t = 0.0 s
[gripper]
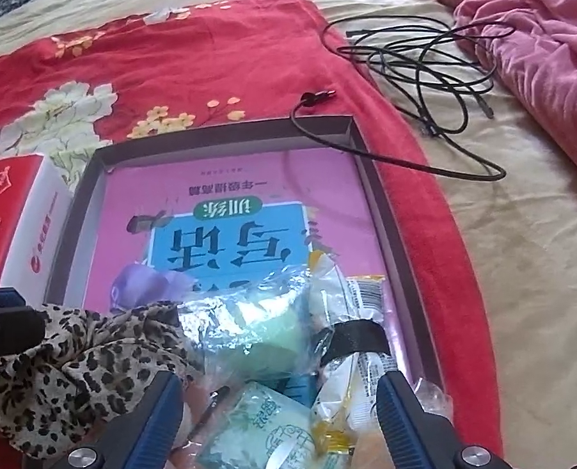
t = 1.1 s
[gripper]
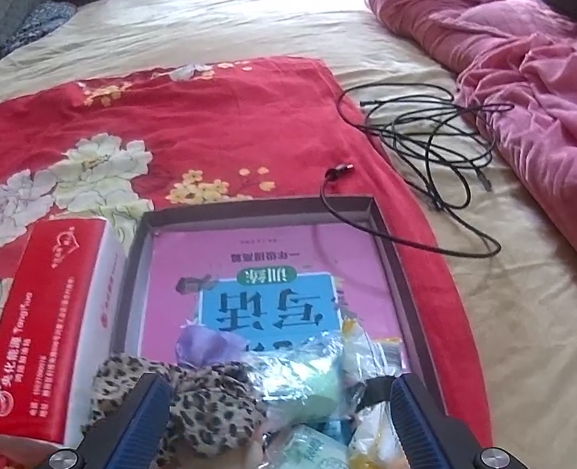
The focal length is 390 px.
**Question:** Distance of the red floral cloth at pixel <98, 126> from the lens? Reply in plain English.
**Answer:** The depth is 54.8cm.

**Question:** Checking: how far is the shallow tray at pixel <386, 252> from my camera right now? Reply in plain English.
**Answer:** I'd estimate 34.6cm.

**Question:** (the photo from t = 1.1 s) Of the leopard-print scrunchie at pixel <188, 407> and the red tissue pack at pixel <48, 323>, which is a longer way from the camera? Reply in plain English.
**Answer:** the red tissue pack

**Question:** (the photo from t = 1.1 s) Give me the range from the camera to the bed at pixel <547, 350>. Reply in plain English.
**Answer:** The bed at pixel <547, 350> sits about 29.0cm away.

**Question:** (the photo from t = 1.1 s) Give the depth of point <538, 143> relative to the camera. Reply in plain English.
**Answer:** Point <538, 143> sits about 40.6cm away.

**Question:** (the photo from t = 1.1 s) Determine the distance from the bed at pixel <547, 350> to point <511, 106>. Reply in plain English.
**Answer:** I get 35.6cm.

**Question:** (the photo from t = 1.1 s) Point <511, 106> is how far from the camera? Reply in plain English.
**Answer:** Maybe 48.1cm.

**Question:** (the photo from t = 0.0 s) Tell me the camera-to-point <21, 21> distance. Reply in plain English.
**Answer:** I'd estimate 80.6cm.

